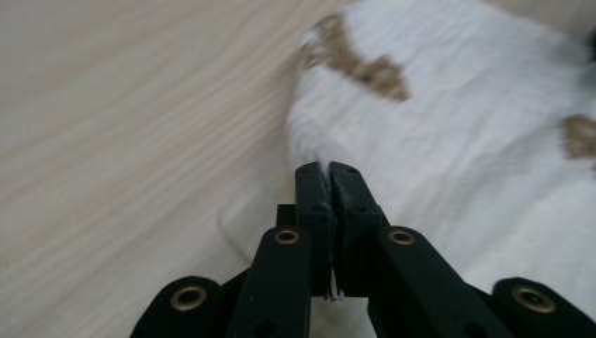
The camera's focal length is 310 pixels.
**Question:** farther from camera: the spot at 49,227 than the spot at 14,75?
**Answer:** no

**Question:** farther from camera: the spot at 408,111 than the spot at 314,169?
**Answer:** yes

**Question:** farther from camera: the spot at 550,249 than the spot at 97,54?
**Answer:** no

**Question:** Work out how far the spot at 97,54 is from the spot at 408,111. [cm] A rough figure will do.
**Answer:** 20

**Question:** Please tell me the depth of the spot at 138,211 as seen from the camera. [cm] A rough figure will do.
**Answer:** 14

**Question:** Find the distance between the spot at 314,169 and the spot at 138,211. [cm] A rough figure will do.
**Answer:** 9

